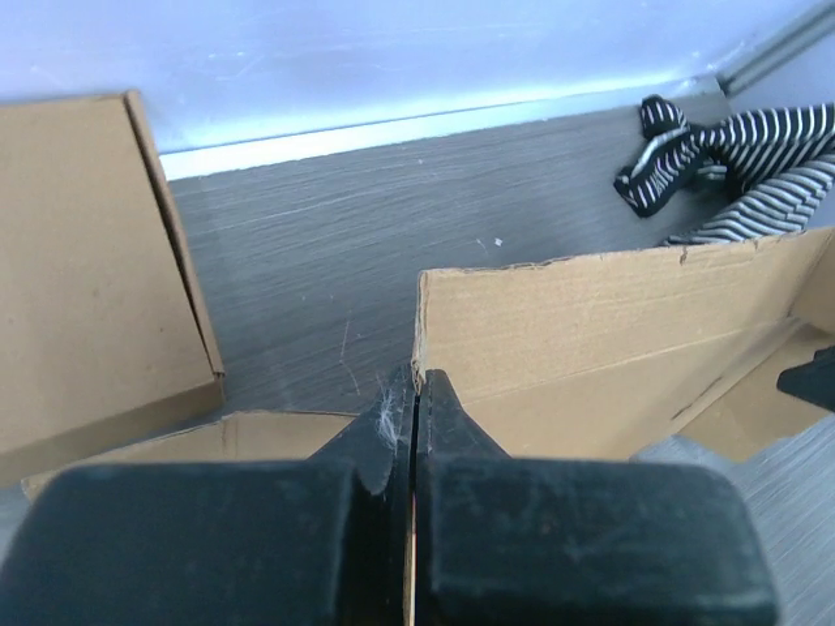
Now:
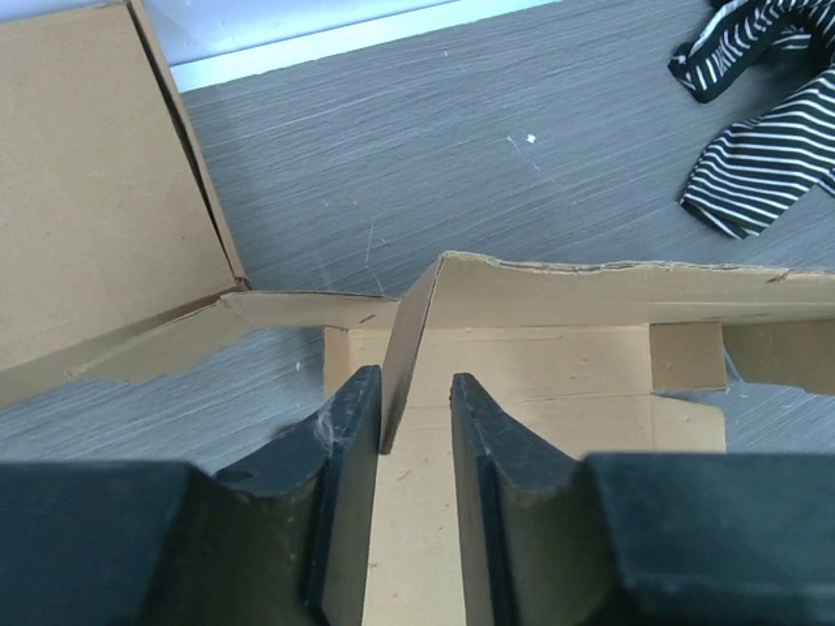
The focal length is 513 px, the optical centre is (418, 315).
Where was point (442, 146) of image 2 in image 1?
[417, 246]
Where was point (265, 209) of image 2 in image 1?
[241, 300]
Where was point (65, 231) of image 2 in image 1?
[31, 319]
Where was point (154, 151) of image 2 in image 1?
[138, 241]
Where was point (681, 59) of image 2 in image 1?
[625, 179]
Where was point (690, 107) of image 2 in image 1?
[634, 220]
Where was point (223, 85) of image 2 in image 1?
[206, 177]
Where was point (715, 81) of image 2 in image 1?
[654, 200]
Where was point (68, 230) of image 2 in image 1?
[34, 318]
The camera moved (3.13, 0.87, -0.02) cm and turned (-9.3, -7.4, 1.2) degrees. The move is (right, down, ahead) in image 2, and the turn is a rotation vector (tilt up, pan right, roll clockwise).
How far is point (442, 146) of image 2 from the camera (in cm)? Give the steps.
Match in image 1: (417, 246)
Lens distortion: small
Without the rotation = (417, 246) rotated by (9.3, 7.4, -1.2) degrees = (483, 157)
Shift in x = 483 - 442 = 41 px
Pixels from centre = 483 - 418 = 65 px
Depth = (focal length × move right - pixels from centre × move ahead) / shift = (513 × 3.13 - 65 × (-0.02)) / 41 = (1605.69 - (-1.3)) / 41 = 1606.99 / 41 = 39.2 cm
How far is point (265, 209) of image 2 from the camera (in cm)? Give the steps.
Match in image 1: (241, 300)
Lens distortion: small
Without the rotation = (241, 300) rotated by (9.3, 7.4, -1.2) degrees = (309, 220)
Shift in x = 309 - 265 = 44 px
Pixels from centre = 309 - 418 = -109 px
Depth = (focal length × move right - pixels from centre × move ahead) / shift = (513 × 3.13 - (-109) × (-0.02)) / 44 = (1605.69 - 2.18) / 44 = 1603.51 / 44 = 36.4 cm
